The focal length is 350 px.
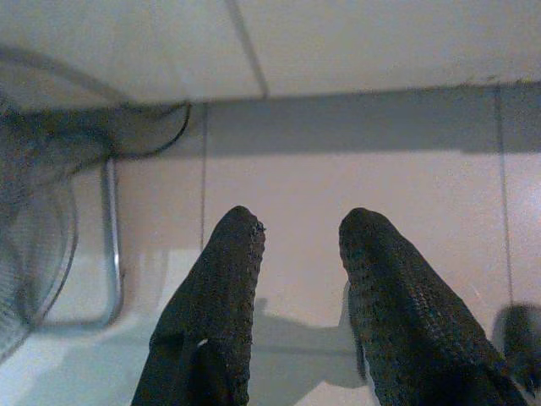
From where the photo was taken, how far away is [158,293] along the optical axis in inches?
26.86

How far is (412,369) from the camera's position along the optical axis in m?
0.06

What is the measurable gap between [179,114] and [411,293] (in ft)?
2.35

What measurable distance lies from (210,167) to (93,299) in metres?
0.36

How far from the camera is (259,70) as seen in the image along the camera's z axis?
0.57 m

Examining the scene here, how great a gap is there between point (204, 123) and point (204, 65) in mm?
174

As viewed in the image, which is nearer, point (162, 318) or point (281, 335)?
point (162, 318)

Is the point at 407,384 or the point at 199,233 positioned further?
the point at 199,233

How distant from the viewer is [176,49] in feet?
1.64

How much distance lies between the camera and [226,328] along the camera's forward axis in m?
0.06

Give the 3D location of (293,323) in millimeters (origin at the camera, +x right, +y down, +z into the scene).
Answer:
(36, 224, 641)

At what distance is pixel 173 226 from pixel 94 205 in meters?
0.17

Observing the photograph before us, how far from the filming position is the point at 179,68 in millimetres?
558

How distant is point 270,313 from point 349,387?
19.1 centimetres

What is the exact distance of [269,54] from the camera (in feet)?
1.68

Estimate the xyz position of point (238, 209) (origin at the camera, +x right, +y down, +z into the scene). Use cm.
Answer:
(-1.0, 0.1, 9.7)

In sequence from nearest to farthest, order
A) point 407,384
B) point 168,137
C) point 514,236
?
1. point 407,384
2. point 514,236
3. point 168,137

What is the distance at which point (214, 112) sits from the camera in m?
0.71

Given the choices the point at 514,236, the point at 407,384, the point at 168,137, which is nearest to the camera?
the point at 407,384

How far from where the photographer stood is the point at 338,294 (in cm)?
63.7

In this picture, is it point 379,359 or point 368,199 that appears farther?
point 368,199

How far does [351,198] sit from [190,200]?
322 millimetres

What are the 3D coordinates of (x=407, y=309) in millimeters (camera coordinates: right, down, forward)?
(25, 20, 64)
